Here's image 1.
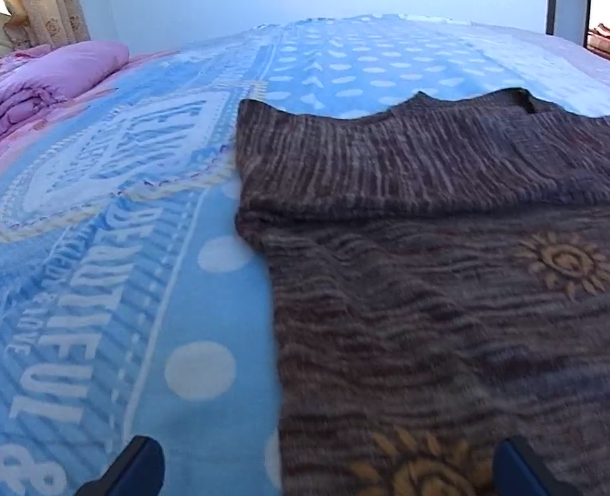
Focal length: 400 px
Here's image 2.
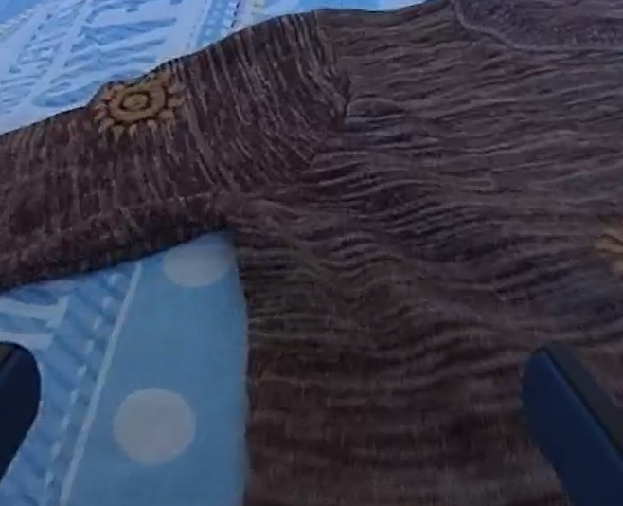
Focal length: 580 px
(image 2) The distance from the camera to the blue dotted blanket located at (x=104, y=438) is 0.19 metres.
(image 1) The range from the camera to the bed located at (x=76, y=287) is 0.21 metres.
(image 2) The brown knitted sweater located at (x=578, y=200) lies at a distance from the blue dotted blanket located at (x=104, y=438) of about 0.20 metres.
